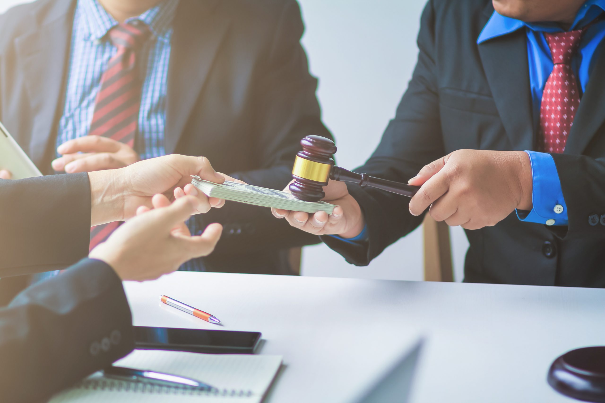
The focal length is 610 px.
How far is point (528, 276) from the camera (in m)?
0.95
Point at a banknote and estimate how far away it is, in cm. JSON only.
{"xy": [259, 196], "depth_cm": 65.9}
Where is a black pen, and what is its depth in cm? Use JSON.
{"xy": [153, 377], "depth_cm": 52.0}
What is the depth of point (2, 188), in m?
0.69
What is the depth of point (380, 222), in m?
0.87
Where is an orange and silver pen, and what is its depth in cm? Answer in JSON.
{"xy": [190, 310], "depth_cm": 67.5}
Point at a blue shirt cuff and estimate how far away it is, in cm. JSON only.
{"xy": [545, 193], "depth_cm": 74.7}
